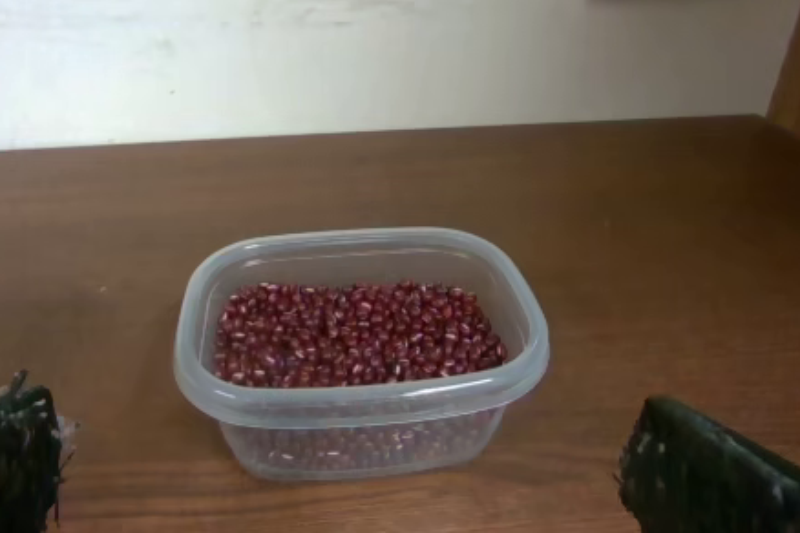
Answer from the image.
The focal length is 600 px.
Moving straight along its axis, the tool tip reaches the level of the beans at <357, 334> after 0.17 metres.
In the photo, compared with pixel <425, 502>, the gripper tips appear higher.
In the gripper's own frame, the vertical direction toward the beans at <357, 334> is down.
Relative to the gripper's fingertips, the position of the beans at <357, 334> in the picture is higher.
